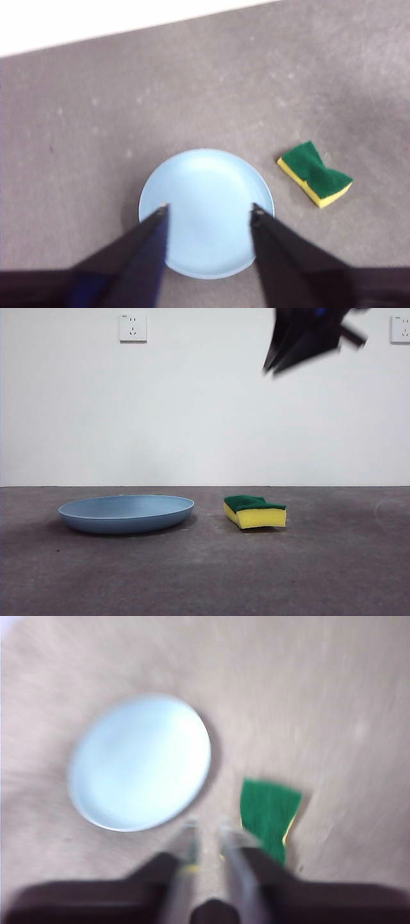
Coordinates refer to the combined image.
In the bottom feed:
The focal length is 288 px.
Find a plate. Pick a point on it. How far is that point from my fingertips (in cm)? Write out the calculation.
Where the fingertips would meet: pixel (209, 825), depth ~ 13.4 cm
Plate: pixel (141, 760), depth ~ 41.3 cm
Ahead = object depth - fingertip depth = 41.3 - 13.4 = 27.9 cm
Right of the fingertips ~ -9.7 cm
Down from the fingertips ~ -3.8 cm
Straight-line distance = sqrt(ahead**2 + right**2 + down**2) = sqrt(27.9**2 + (-9.7)**2 + (-3.8)**2) = 29.8 cm
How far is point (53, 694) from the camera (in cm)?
53.0
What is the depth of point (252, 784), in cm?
32.6
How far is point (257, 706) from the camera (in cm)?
41.8
